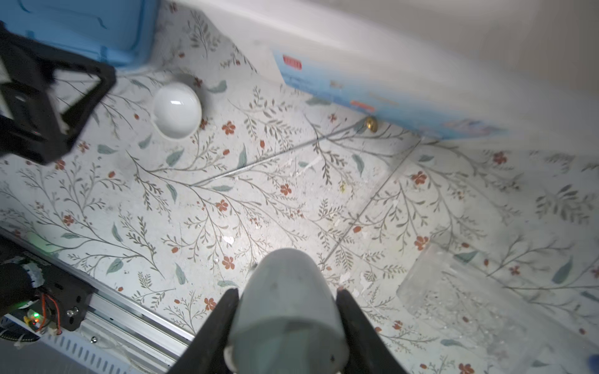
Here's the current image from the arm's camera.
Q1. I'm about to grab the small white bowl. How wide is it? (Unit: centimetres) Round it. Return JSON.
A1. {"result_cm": 7}

